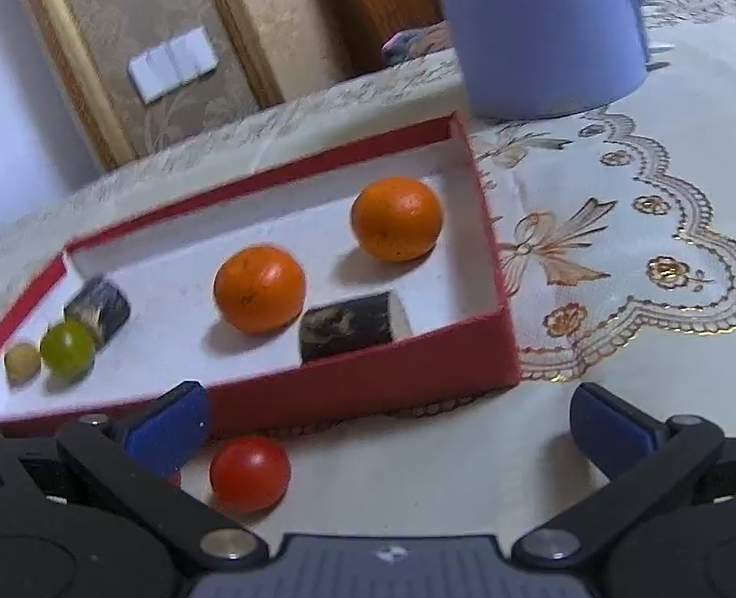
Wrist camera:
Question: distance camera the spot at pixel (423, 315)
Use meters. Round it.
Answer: 0.23 m

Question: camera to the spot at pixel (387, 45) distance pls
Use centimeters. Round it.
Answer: 112 cm

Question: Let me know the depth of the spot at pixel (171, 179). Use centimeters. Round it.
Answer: 55 cm

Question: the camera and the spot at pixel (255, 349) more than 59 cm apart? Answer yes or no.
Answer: no

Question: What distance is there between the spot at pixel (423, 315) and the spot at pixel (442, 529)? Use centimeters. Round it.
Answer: 10 cm

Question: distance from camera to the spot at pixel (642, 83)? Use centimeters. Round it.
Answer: 35 cm

